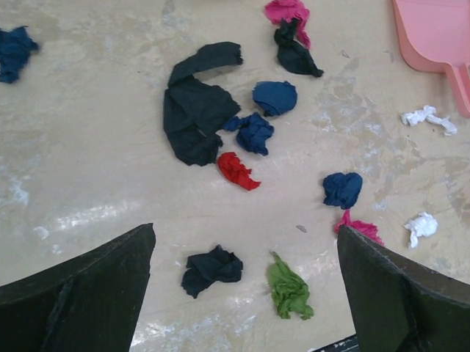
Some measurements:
Switching this landscape shot to portrait by rotating it 90 degrees to the right, is the green scrap at pixel (288, 286) above or below the dark blue scrap at pixel (14, 43)? below
Which way would a fan aimed from the dark blue scrap at pixel (14, 43) at the green scrap at pixel (288, 286) push the air, left or right as seen by the camera? right
